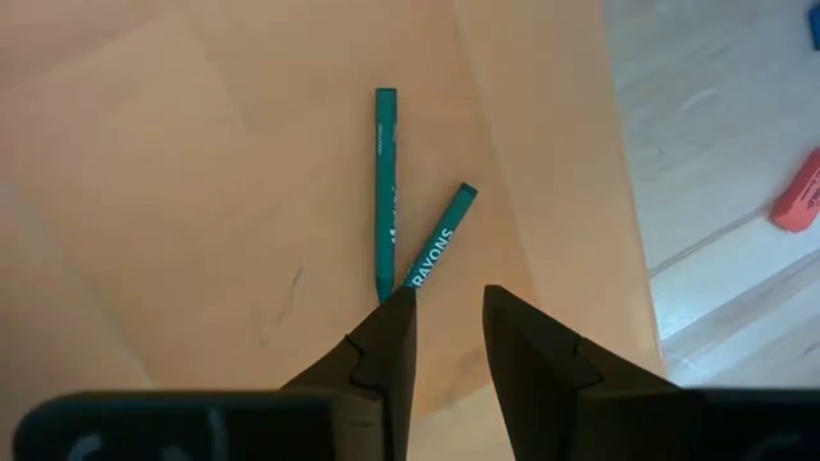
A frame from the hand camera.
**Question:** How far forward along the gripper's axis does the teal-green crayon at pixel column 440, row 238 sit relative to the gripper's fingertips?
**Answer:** I'd say 6.6 cm.

